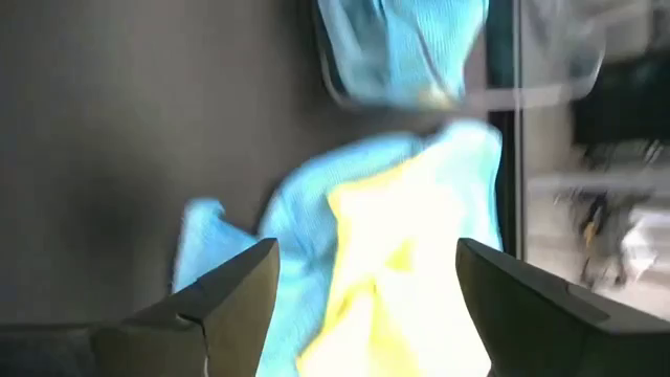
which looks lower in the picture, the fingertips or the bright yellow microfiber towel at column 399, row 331 The bright yellow microfiber towel at column 399, row 331 is lower in the picture.
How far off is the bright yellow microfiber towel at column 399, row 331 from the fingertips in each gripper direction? From the current fingertip position, the bright yellow microfiber towel at column 399, row 331 is reached by moving 3.1 centimetres right, 11.2 centimetres down and 8.2 centimetres forward.
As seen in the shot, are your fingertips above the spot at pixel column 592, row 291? Yes.
